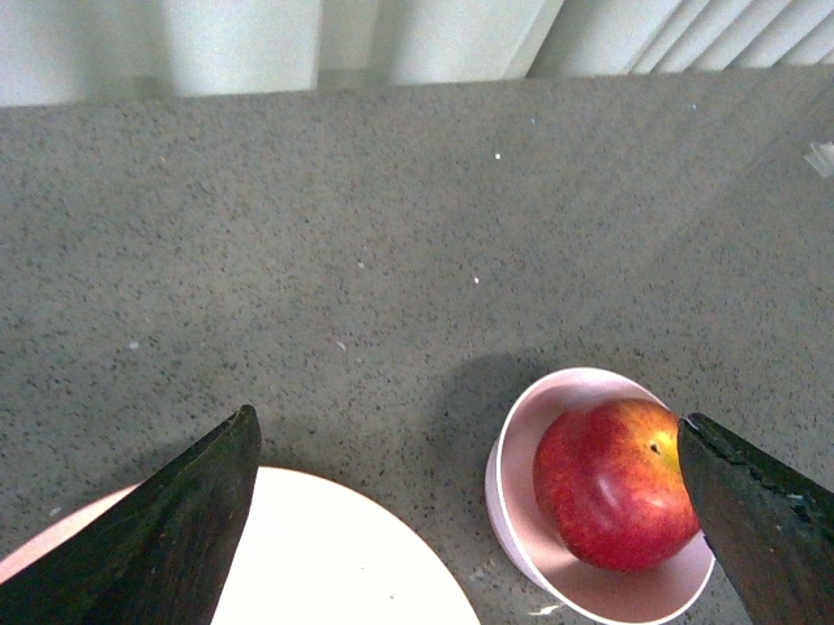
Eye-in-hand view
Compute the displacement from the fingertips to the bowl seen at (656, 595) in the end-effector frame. right by 9.9 centimeters, down by 15.5 centimeters, forward by 6.2 centimeters
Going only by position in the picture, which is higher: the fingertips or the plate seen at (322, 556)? the fingertips
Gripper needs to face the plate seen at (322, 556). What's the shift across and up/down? left by 5.1 centimeters, down by 14.1 centimeters
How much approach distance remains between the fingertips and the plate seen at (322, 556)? 7.2 centimeters
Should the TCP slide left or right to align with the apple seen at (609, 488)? right
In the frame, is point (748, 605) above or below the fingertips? below
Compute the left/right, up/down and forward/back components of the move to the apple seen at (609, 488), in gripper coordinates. right by 7.6 centimeters, down by 10.8 centimeters, forward by 8.2 centimeters
